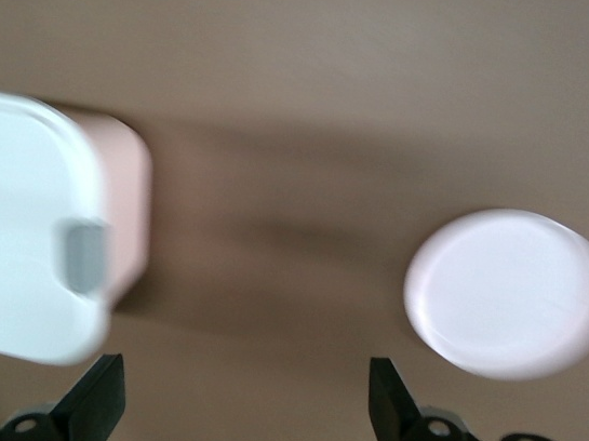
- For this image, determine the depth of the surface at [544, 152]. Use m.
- Maybe 0.412 m.
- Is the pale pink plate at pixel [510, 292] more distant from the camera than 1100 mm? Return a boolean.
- false
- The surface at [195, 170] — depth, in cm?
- That's 46.2 cm.
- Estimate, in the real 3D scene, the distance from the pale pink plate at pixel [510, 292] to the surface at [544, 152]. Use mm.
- It's about 150 mm.
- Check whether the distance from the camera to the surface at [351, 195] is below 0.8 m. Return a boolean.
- true
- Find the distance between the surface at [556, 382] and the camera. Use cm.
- That's 48.5 cm.
